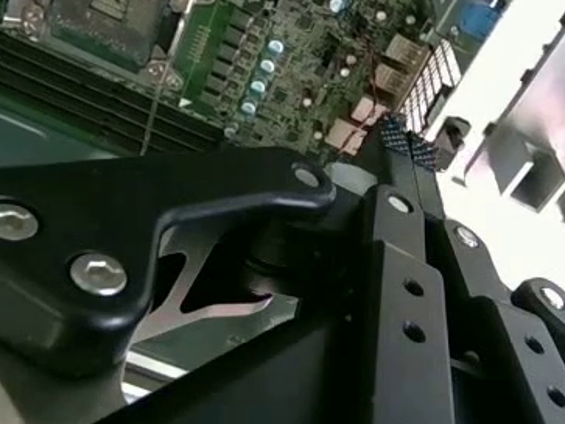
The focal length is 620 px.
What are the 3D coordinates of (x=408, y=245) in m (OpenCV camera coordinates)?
(0.022, 0.006, 0.106)

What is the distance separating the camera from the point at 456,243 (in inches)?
4.63

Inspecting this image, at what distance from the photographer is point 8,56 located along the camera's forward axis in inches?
14.50

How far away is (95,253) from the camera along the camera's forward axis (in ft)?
0.257

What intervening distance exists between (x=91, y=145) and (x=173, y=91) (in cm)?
6.9

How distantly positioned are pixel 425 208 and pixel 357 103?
0.688 feet

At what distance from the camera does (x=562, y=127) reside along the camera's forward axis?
36.6 centimetres

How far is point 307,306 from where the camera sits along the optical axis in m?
0.109

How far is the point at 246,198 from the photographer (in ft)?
0.331

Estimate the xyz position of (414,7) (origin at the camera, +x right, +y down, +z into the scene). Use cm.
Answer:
(7.1, -11.0, 32.4)

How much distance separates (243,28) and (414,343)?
285 mm

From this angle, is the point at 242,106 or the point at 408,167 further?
the point at 242,106

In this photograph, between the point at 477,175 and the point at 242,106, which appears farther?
the point at 477,175

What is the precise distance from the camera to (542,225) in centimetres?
41.0

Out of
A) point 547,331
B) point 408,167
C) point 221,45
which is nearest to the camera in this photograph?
point 547,331

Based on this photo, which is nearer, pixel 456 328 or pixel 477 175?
pixel 456 328

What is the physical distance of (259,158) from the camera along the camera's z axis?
0.113 meters

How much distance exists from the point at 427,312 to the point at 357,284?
13 mm

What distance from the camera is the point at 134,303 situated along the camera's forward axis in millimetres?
74

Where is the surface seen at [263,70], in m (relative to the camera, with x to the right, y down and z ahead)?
(-0.010, -0.080, 0.354)

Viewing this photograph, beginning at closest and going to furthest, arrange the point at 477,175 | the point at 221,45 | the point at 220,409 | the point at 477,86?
the point at 220,409 < the point at 477,86 < the point at 221,45 < the point at 477,175

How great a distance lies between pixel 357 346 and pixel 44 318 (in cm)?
3.7
